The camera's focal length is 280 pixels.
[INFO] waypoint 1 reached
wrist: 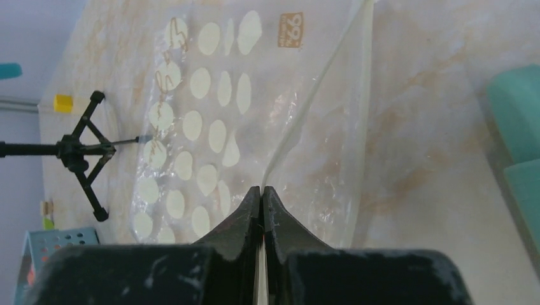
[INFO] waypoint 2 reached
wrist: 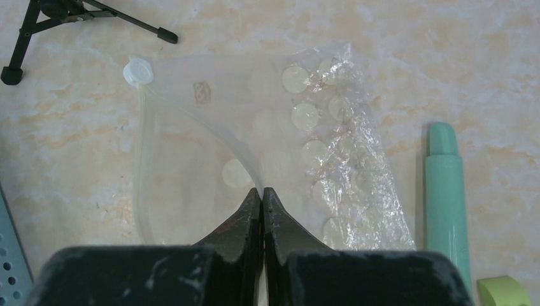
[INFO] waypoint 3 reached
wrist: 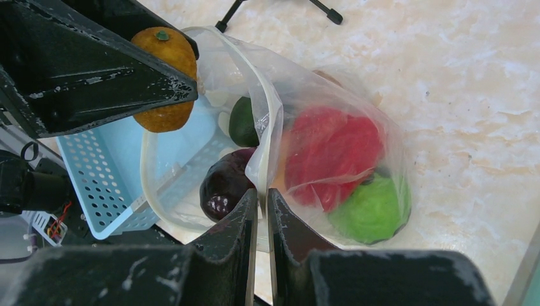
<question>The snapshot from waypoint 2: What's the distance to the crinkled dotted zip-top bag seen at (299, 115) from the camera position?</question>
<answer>11.8 in</answer>
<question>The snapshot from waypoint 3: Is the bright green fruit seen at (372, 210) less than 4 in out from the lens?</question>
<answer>no</answer>
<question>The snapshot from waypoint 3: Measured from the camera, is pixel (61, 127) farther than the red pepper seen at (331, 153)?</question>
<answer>no</answer>
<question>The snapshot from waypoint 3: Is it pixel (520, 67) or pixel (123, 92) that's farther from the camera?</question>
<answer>pixel (520, 67)</answer>
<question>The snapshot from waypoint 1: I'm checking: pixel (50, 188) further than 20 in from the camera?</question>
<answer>yes</answer>
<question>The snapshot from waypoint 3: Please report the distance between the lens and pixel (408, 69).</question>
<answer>13.0 in</answer>
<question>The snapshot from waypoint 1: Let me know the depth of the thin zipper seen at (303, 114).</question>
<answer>7.4 in</answer>
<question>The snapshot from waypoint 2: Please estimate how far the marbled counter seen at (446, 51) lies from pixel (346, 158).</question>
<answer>6.6 in</answer>
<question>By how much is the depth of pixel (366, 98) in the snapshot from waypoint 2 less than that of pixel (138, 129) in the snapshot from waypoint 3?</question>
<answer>6.2 in</answer>
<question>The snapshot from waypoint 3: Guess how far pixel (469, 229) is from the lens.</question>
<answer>10.8 in</answer>
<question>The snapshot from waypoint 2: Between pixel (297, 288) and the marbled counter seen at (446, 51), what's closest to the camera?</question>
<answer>pixel (297, 288)</answer>
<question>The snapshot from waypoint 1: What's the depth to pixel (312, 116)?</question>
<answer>7.2 in</answer>
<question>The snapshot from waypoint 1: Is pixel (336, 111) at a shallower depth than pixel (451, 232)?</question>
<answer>no</answer>
